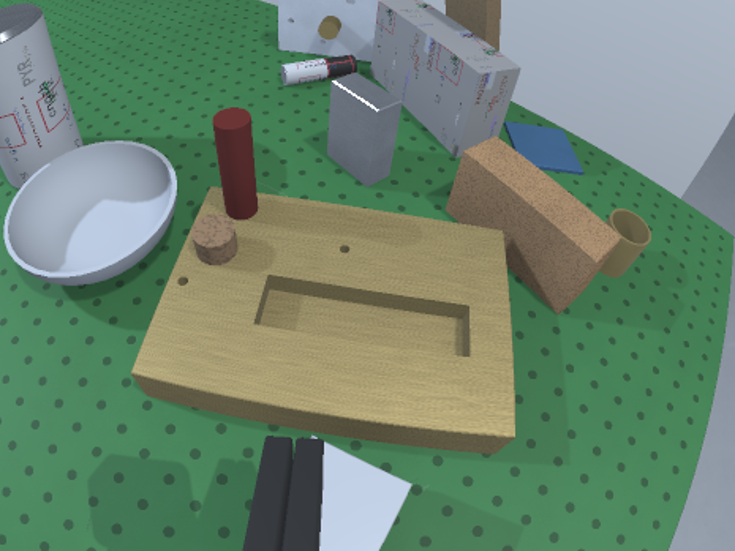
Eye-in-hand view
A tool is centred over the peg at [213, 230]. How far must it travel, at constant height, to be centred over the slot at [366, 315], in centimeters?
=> 8.4 cm
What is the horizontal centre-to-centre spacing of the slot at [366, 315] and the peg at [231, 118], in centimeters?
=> 9.3 cm
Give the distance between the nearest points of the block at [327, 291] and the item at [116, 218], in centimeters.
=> 1.4 cm
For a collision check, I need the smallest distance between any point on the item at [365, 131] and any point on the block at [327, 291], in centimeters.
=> 4.5 cm
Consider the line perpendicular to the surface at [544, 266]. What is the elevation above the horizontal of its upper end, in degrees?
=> 0 degrees
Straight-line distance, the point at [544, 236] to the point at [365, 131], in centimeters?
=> 12.2 cm
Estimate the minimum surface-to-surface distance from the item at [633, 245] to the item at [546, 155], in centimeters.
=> 7.2 cm
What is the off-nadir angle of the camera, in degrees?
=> 37 degrees
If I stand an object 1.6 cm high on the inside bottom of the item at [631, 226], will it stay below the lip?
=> yes
